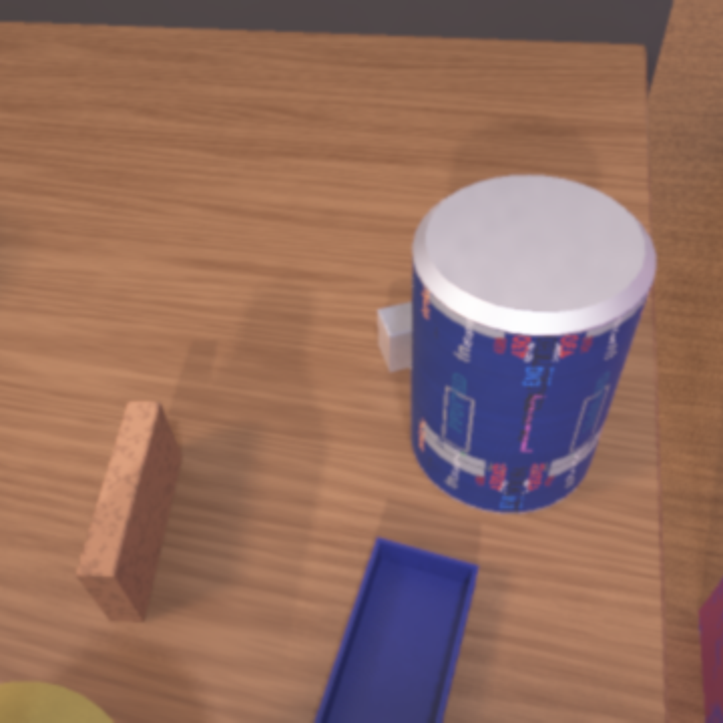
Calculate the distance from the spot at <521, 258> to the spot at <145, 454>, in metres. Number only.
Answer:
0.151
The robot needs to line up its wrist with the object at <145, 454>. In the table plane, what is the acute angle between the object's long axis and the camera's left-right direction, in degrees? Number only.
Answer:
88
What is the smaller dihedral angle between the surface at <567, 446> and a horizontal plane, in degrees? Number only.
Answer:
90
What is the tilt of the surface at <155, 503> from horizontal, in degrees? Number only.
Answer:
90
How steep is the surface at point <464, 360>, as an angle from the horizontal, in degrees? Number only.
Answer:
90
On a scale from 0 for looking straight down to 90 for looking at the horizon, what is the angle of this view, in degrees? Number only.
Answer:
41
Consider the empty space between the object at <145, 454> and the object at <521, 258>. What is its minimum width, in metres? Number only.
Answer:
0.098
